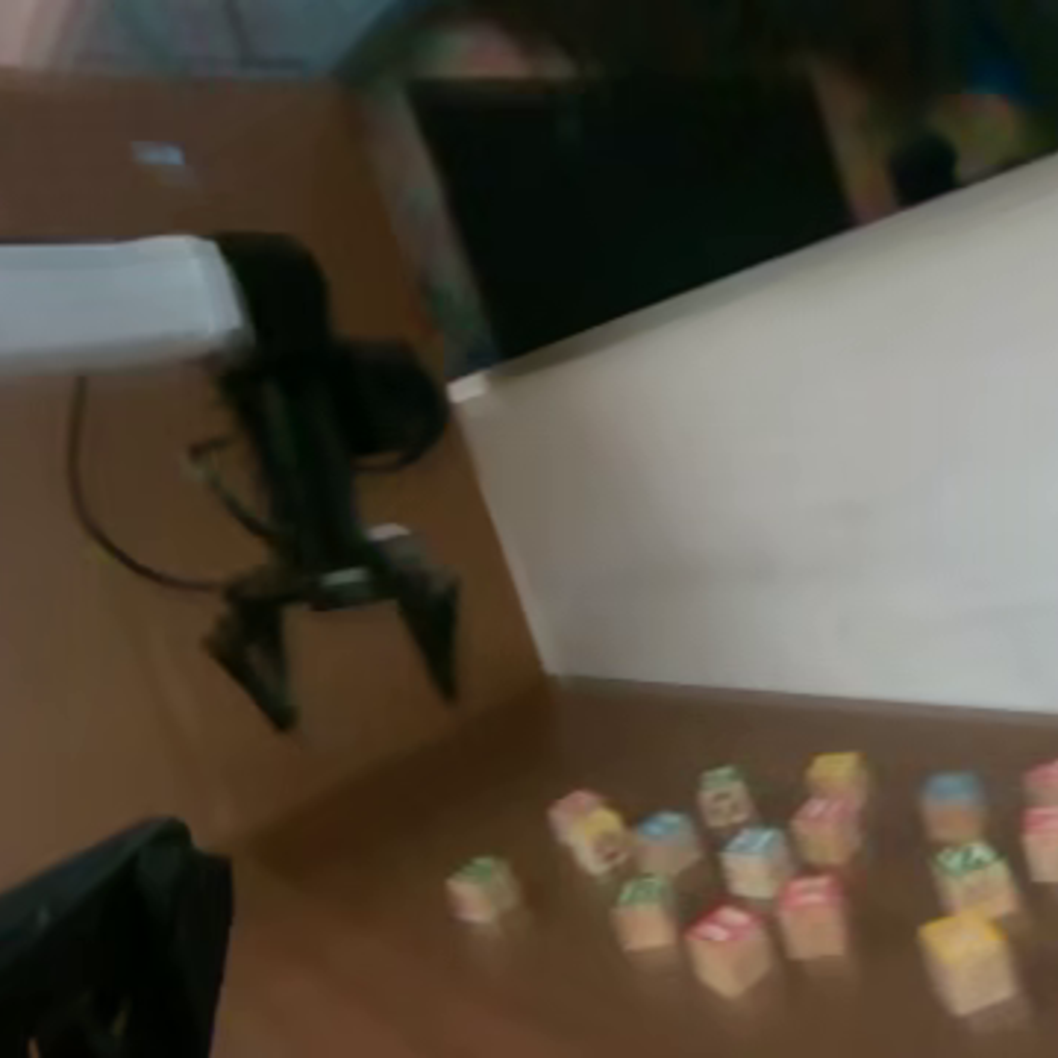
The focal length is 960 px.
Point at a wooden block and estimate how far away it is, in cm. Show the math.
Location: (962, 941)
Edges: (930, 974), (1008, 948)
Span in the image = √((1008 − 930)² + (974 − 948)²) = 82 px
Real span ≈ 3.8 cm
Distance = focal length × real span / span in the image = 960 × 3.8 / 82 = 44.5 cm
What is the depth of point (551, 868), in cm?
69.3
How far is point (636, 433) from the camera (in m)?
0.955
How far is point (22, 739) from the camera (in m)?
0.854
